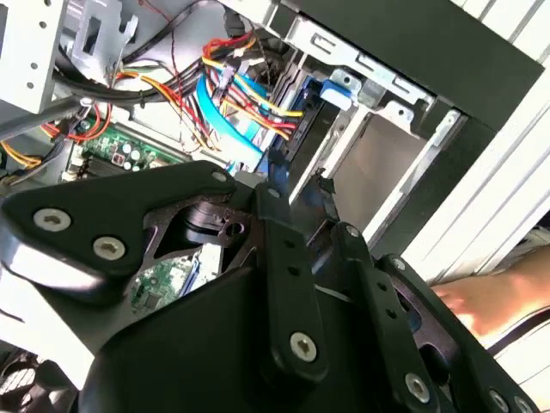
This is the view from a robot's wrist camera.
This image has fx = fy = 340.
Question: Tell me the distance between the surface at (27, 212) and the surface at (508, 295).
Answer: 51.8 centimetres.

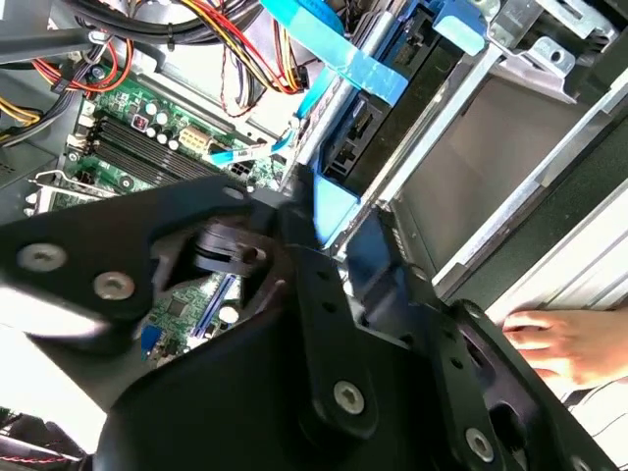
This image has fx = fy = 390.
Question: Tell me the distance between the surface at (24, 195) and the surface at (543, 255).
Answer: 34.7 centimetres.

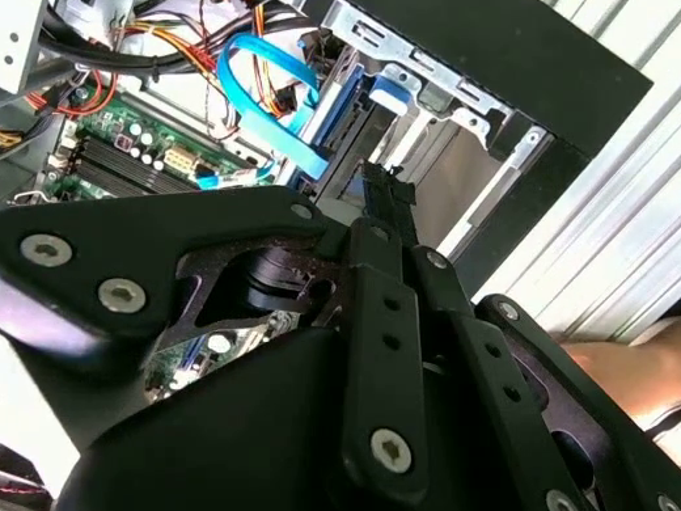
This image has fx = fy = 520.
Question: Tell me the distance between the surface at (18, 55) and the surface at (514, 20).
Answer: 19.5 centimetres.

